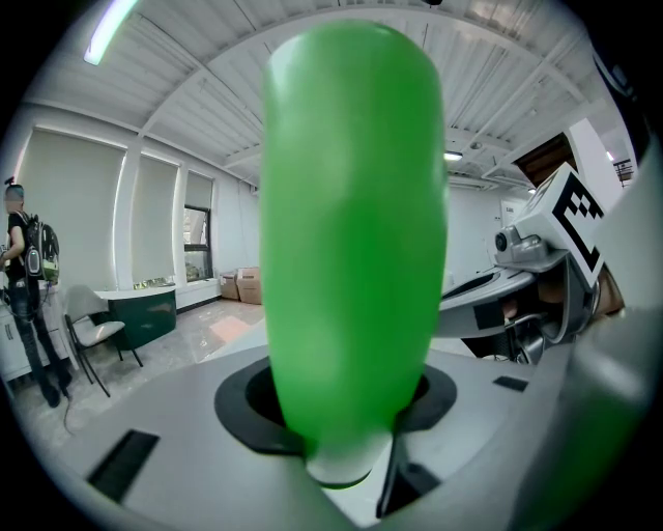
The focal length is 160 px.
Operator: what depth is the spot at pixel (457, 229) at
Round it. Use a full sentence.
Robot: In camera coordinates, the spot at pixel (457, 229) has a depth of 306 centimeters.
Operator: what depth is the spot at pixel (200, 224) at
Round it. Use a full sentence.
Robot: In camera coordinates, the spot at pixel (200, 224) has a depth of 250 centimeters.
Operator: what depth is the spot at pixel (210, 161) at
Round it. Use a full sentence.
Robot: In camera coordinates, the spot at pixel (210, 161) has a depth of 209 centimeters.
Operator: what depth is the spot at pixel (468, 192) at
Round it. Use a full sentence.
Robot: In camera coordinates, the spot at pixel (468, 192) has a depth of 289 centimeters.
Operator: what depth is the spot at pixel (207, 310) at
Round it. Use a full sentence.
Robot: In camera coordinates, the spot at pixel (207, 310) has a depth of 210 centimeters.
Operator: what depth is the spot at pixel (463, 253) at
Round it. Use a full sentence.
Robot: In camera coordinates, the spot at pixel (463, 253) has a depth of 307 centimeters.
